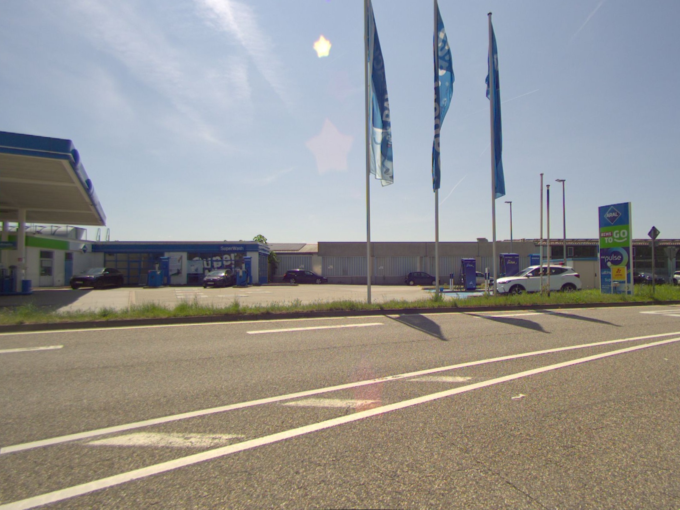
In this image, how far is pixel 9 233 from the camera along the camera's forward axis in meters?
30.6

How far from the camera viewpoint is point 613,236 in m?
16.8

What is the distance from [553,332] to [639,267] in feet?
161

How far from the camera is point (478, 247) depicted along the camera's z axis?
154 feet

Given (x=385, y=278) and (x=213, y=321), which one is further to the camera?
(x=385, y=278)

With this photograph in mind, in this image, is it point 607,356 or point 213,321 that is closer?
point 607,356

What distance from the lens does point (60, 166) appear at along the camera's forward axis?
17.1 m

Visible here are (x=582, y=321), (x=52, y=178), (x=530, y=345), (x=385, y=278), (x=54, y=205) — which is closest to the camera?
(x=530, y=345)

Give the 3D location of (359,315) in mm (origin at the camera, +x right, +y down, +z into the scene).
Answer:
(479, 1398, 9956)

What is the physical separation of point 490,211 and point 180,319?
34.6 ft

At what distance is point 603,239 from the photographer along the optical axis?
56.6 feet

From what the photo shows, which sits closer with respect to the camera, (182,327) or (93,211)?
(182,327)

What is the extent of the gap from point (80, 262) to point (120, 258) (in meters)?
2.95

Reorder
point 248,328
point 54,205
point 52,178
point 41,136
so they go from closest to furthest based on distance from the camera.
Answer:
1. point 248,328
2. point 41,136
3. point 52,178
4. point 54,205

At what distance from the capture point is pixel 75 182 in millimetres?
19895

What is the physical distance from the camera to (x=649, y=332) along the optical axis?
322 inches

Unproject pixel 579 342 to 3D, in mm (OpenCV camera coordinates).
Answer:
(4215, 1476, 7123)

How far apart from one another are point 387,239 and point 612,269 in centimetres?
3182

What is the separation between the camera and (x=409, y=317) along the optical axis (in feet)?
32.3

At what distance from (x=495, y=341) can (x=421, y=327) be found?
176 centimetres

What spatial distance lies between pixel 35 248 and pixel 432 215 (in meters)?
31.4

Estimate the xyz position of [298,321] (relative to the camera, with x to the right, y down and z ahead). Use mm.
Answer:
(-870, 1365, 9004)

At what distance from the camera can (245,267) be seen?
122ft
